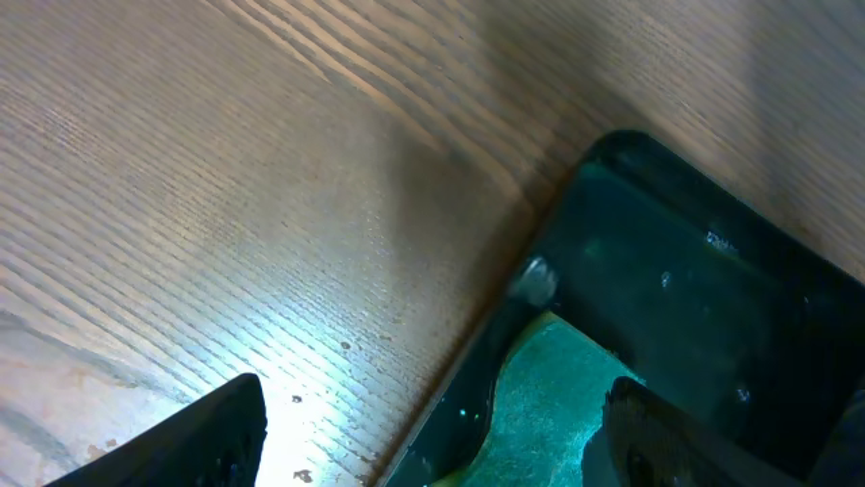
<question>Quick one: fingertip distance to the green sponge at (554, 392)?
[A] 14.8 cm [B] 3.9 cm [C] 6.1 cm [D] 9.5 cm</question>
<answer>[A] 14.8 cm</answer>
